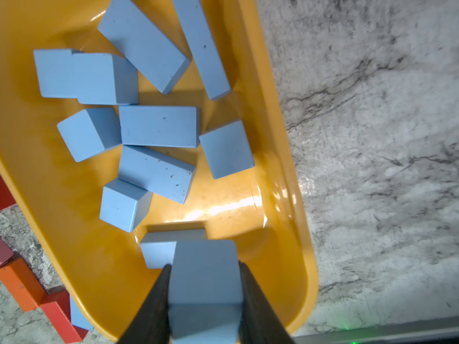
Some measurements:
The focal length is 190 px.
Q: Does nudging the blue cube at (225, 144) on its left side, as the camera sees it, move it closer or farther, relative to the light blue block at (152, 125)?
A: farther
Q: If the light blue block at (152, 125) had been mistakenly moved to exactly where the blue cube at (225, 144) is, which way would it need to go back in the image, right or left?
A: left
